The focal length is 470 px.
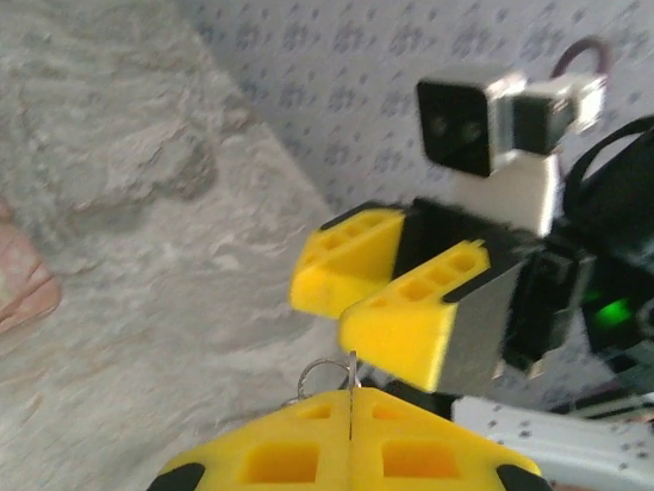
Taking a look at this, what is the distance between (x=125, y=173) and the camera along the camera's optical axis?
50.7 centimetres

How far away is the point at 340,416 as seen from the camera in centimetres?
7.7

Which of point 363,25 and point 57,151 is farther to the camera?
point 363,25

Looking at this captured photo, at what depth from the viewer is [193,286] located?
49.8 centimetres

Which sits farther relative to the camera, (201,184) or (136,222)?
(201,184)

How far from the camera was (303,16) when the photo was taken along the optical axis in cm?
68.0

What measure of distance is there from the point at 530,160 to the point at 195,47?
2.049 ft

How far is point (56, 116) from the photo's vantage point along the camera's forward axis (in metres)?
0.482

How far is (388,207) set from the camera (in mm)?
224

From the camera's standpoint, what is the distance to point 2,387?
0.351m

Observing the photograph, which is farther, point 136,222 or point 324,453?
point 136,222

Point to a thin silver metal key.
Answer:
[353, 370]

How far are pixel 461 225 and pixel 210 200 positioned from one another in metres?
0.416

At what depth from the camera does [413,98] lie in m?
0.655

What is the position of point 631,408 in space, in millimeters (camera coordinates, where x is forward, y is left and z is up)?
(592, -397, -212)

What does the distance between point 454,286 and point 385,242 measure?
0.054m

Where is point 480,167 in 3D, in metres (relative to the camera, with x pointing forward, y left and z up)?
(0.198, -0.066, 0.033)

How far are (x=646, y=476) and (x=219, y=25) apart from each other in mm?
797
